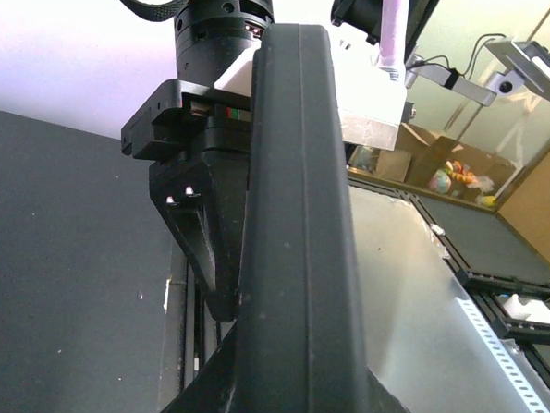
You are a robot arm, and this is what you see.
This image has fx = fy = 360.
Along the camera's viewing axis, pixel (451, 166) is three thousand three hundred three millimetres out.
Along the camera's viewing axis, pixel (7, 17) is five hundred seventy-three millimetres out.
Along the camera's viewing axis, pixel (380, 18) is four hundred thirteen millimetres out.
Along the camera's viewing axis, pixel (269, 176) is sixty-three millimetres out.
Along the camera's viewing axis, pixel (72, 65) is six hundred twenty-seven millimetres out.
